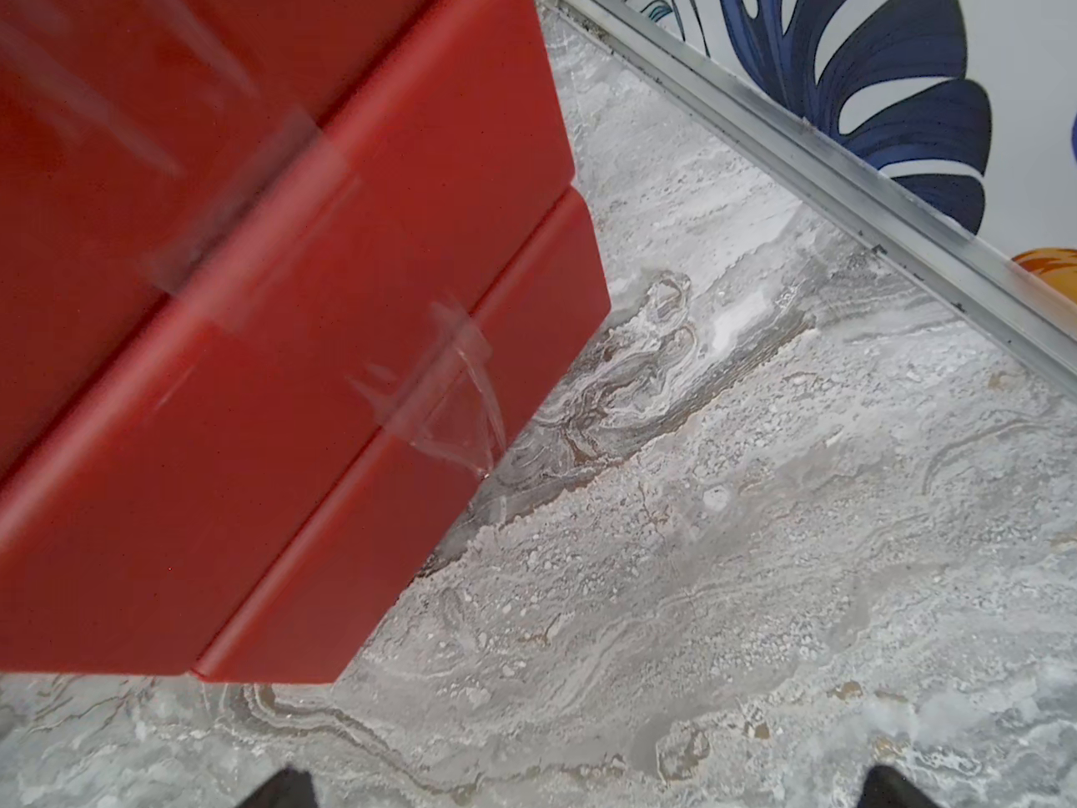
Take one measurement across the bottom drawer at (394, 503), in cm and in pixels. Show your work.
Physical span ~ 19.9 cm
Edge pixels: (257, 681), (596, 245)
Apparent span = sqrt((596 - 257)**2 + (681 - 245)**2) = 552 px
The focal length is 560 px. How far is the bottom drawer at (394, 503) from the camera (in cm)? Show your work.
Distance from the camera = focal length * physical span / apparent span = 560 * 19.9 / 552 = 20.2 cm
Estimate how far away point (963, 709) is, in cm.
19.7
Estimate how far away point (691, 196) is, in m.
0.298
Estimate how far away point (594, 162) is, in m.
0.321
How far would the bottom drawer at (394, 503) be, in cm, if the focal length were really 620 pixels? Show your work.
Distance from the camera = focal length * physical span / apparent span = 620 * 19.9 / 552 = 22.4 cm
